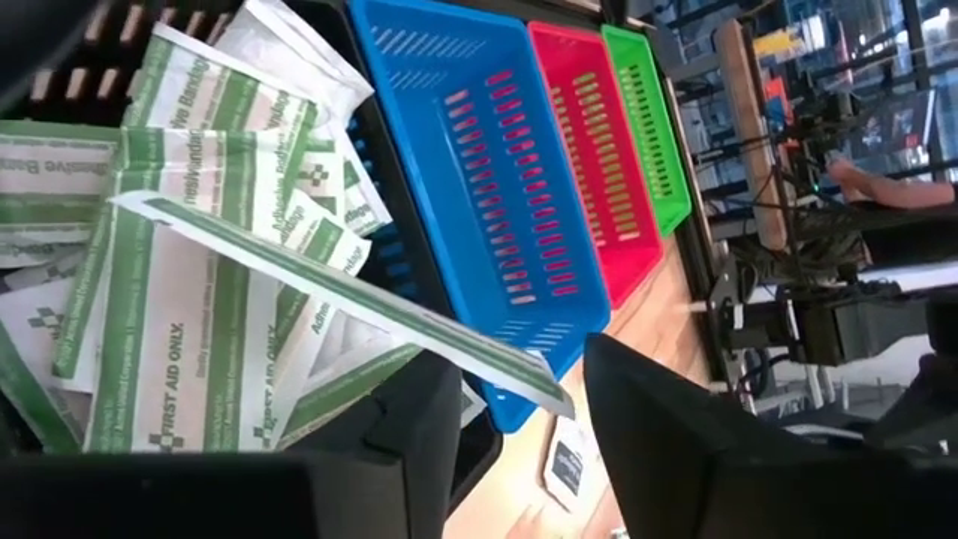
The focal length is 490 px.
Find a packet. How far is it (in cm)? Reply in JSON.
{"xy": [54, 154], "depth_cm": 10.8}
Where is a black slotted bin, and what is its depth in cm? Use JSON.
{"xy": [81, 92], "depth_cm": 11.7}
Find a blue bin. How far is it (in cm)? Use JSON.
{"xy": [460, 89], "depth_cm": 24.7}
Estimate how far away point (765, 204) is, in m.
1.609
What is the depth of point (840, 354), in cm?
51.0
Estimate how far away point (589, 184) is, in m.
0.346
